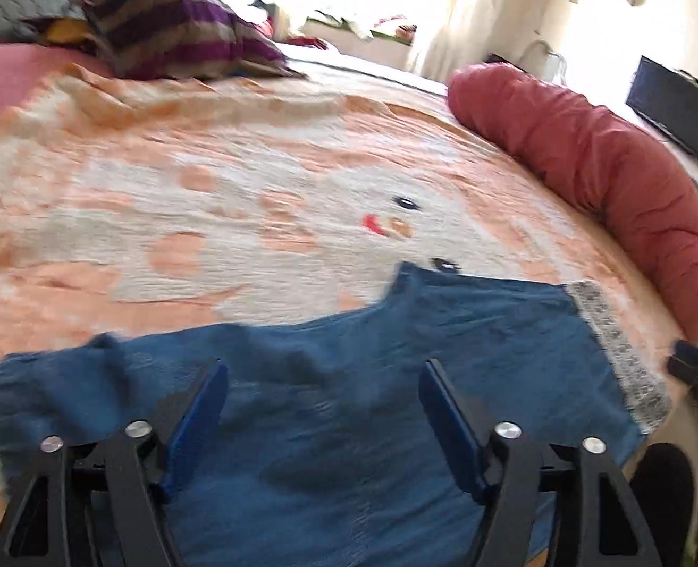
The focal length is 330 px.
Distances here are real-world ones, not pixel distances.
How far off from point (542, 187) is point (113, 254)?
84.5 cm

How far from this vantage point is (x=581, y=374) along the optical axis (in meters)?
0.236

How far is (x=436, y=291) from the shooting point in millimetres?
247

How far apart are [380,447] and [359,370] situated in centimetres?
4.6

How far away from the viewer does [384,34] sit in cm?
228.0

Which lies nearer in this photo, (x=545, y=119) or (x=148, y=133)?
(x=148, y=133)

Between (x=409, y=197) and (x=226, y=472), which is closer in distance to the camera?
(x=226, y=472)

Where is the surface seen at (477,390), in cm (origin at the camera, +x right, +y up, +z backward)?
(8.7, -7.1, -19.8)

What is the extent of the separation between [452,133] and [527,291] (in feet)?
1.927

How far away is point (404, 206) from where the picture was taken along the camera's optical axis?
377 mm

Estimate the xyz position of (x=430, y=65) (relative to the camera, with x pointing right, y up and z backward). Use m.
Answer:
(0.792, 2.003, -2.460)

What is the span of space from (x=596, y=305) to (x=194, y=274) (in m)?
0.418

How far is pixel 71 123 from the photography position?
28.1 centimetres

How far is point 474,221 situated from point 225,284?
332mm

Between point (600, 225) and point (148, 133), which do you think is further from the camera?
point (600, 225)

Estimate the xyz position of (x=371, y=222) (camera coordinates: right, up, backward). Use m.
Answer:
(0.024, 0.063, -0.332)

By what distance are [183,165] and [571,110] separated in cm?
85.3

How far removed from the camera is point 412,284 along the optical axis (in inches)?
9.54

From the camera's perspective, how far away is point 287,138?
17.12 inches

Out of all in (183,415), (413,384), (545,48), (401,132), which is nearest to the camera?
(183,415)

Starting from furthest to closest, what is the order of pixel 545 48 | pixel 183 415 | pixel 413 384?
pixel 545 48 > pixel 413 384 > pixel 183 415

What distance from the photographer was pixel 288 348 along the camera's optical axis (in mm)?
179

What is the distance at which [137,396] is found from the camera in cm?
11.3
